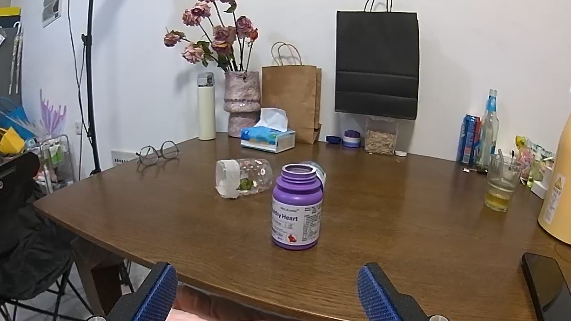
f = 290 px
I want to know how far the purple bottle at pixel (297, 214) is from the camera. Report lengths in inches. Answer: The purple bottle at pixel (297, 214) sits about 13.7 inches away.
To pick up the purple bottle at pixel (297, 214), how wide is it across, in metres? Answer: I'd estimate 0.064 metres.
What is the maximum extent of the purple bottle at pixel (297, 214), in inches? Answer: Maybe 4.4 inches.
